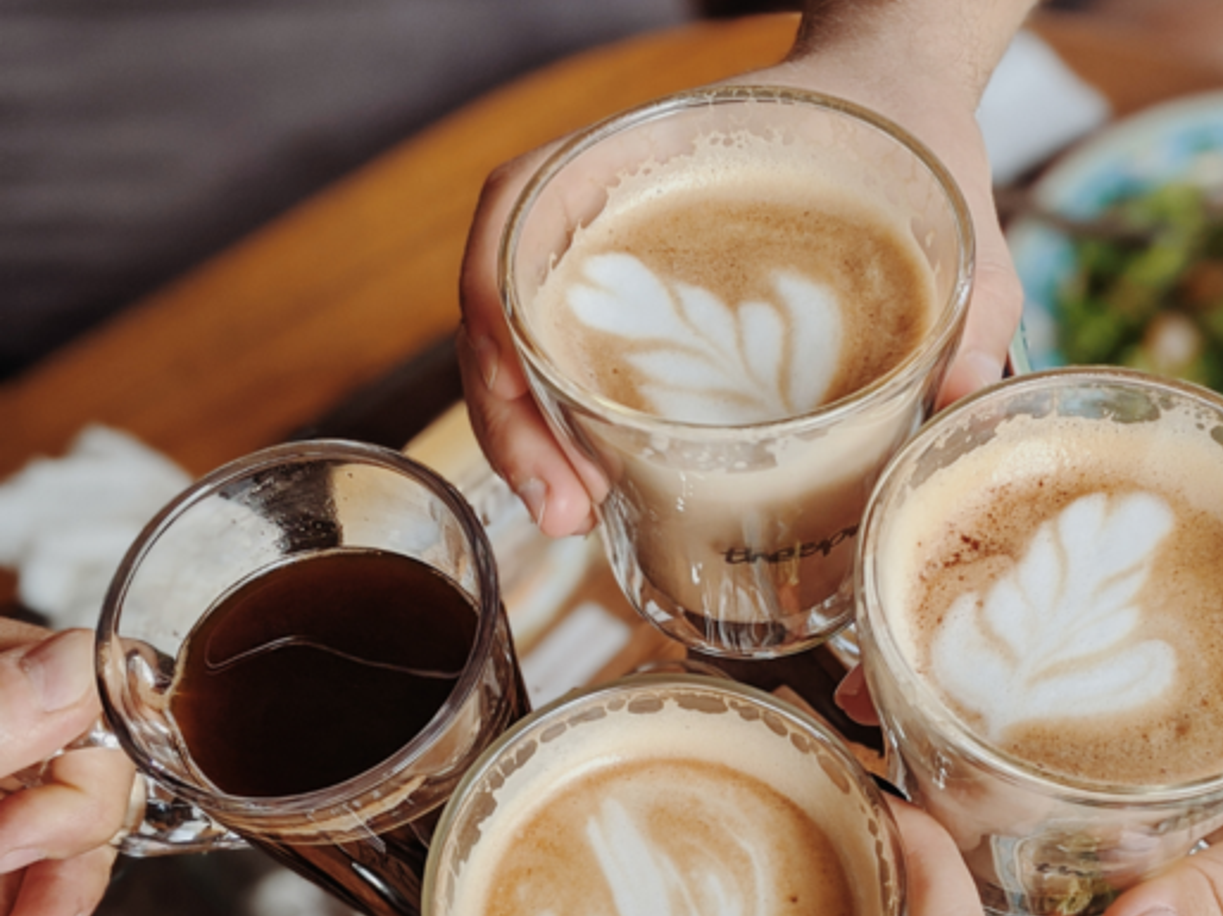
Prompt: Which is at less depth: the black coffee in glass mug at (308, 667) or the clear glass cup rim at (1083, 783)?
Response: the clear glass cup rim

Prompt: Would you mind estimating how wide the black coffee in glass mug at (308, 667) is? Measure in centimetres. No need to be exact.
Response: 8 centimetres

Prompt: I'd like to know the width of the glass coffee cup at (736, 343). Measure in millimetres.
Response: 82 millimetres

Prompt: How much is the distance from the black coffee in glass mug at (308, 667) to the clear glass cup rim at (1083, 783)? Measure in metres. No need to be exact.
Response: 0.15 metres

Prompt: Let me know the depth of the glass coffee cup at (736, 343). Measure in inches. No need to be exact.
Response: 14 inches

